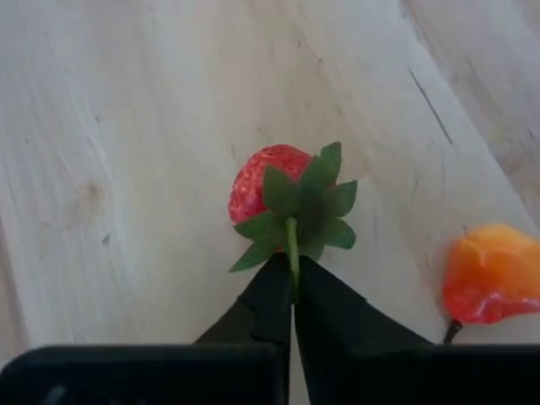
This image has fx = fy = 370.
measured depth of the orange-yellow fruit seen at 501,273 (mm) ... 102
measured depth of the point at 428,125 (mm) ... 140
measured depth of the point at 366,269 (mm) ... 125
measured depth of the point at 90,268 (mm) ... 124
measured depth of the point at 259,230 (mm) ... 111
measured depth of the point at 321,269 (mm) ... 95
